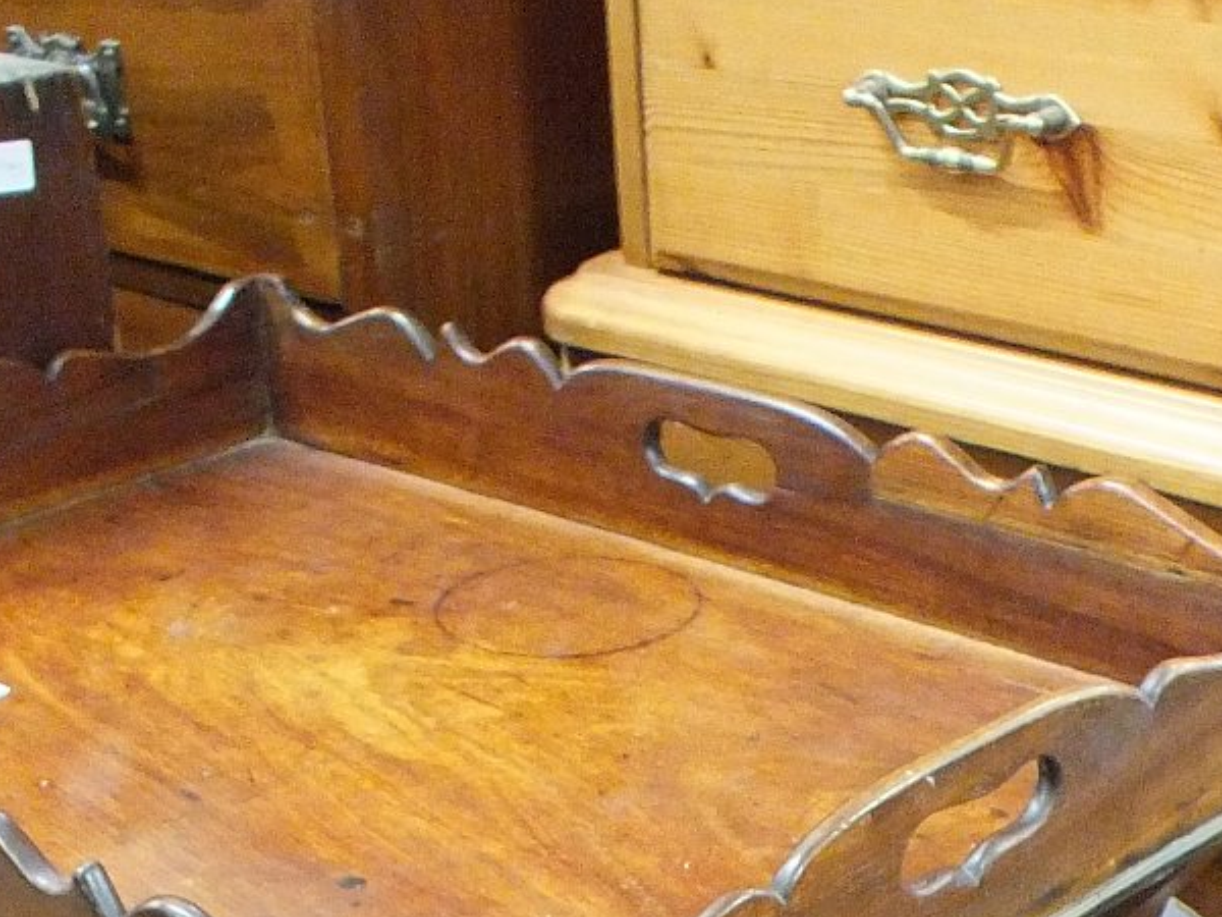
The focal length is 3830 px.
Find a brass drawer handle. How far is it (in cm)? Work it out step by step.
Position in the image: (960, 117)
Edge pixels: (846, 100), (1080, 129)
Size in the image = √((1080 - 846)² + (129 - 100)²) = 236 px
Physical size ≈ 11.2 cm
Depth = focal length × physical size / size in the image = 3830 × 11.2 / 236 = 181.8 cm
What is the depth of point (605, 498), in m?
1.99
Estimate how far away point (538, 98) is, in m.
2.18
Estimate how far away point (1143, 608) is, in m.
1.79
